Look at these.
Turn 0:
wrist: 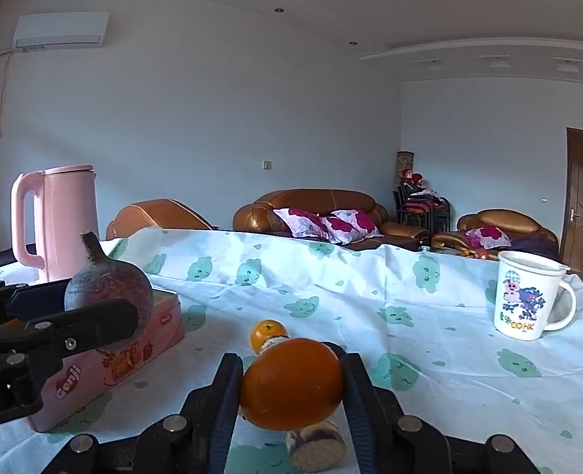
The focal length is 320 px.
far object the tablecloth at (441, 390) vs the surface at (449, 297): surface at (449, 297)
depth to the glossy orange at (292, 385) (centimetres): 10
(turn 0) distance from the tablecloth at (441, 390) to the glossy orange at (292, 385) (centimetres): 20
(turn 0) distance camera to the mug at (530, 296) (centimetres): 30
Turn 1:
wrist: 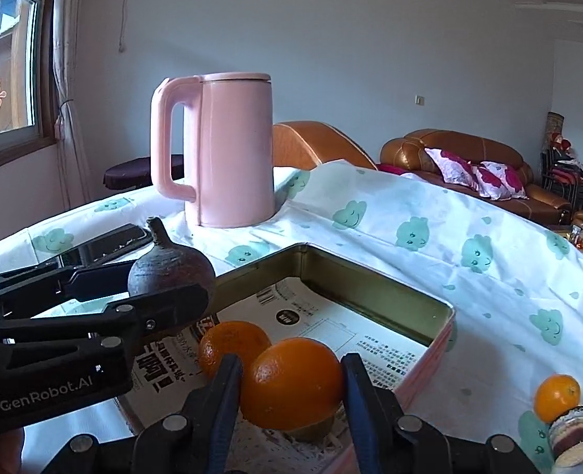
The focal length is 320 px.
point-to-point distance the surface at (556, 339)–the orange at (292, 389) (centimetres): 30
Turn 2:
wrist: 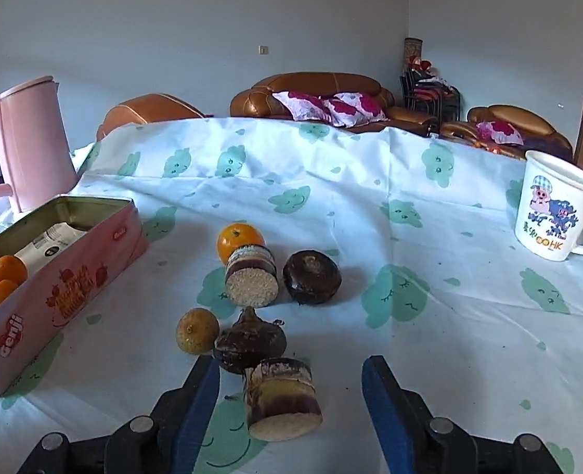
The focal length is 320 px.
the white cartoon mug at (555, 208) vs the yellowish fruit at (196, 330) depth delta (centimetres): 7
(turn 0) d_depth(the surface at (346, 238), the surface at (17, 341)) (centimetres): 286
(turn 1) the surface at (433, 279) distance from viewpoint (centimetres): 33
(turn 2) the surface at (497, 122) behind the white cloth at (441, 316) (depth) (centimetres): 265
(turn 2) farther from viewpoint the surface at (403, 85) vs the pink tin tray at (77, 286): surface at (403, 85)
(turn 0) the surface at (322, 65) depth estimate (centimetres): 355
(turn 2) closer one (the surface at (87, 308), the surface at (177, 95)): surface at (87, 308)
